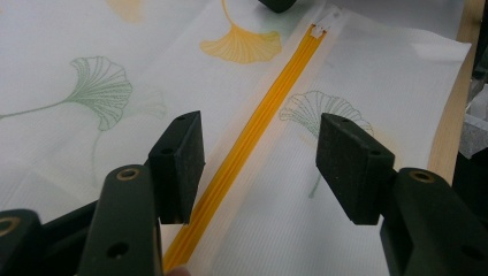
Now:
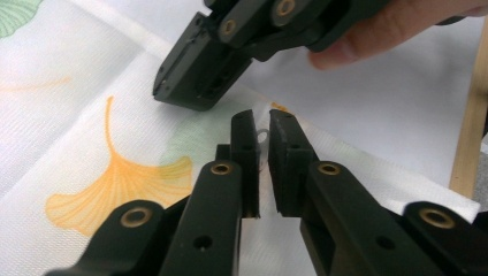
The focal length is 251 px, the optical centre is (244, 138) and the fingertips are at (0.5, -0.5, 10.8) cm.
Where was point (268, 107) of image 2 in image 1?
[324, 8]
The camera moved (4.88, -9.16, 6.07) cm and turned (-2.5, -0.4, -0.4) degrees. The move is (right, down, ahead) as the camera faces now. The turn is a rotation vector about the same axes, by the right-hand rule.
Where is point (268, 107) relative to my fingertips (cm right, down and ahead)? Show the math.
Match in image 1: (324, 8)
Lens distortion: small
With the camera's turn undone = (324, 8) rotated by (2.5, 0.4, 0.4) degrees = (329, -6)
Shift in y = -6 − 107 = -113 px
Pixels from centre = -6 − 138 = -144 px
Depth = (focal length × move down − pixels from centre × move ahead) / shift = (251 × (-9.16) − (-144) × 6.07) / (-113) = (-2299.16 − (-874.08)) / (-113) = -1425.08 / (-113) = 12.6 cm
Right of the camera = (x − centre x) × depth / focal length = (268 − 244) × 12.6 / 251 = 1.2 cm
Down from the camera = (y − centre y) × depth / focal length = (107 − 138) × 12.6 / 251 = -1.6 cm
Offset = (right, down, depth) − fingertips = (1.2, -1.6, 12.6) − (0.5, -0.5, 10.8) = (0.7, -1.1, 1.8) cm
Would the fingertips close on that exact spot? no
